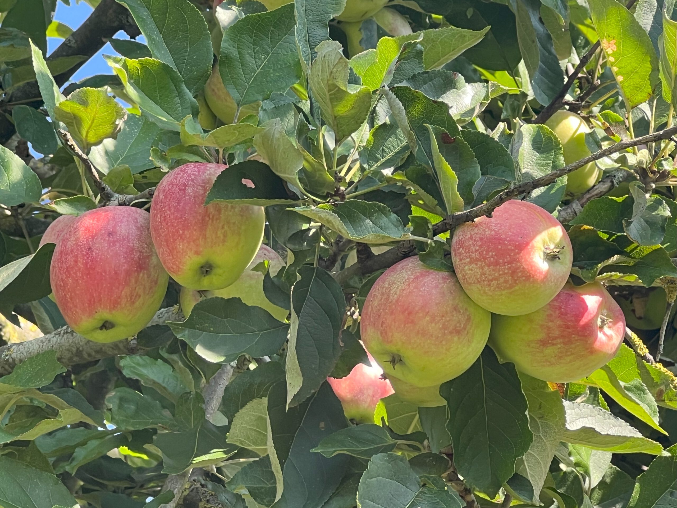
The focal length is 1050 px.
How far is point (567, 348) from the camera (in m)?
0.589
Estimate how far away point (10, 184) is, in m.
0.695
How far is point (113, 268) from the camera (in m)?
0.645
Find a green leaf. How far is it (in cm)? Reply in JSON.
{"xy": [486, 422], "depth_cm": 61.7}
